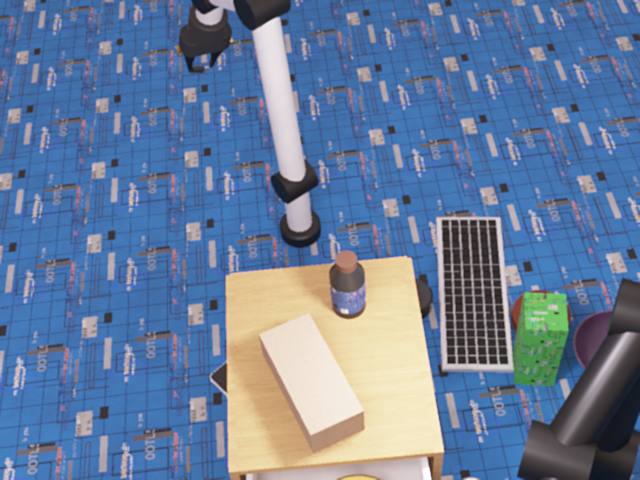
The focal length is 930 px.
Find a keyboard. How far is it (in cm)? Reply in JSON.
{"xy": [473, 296], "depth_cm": 180.5}
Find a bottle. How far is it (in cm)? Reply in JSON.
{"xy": [347, 286], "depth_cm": 129.6}
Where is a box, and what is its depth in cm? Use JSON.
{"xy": [312, 383], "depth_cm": 123.5}
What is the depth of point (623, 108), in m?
2.11
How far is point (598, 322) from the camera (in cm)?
173.4
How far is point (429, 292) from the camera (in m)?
1.79
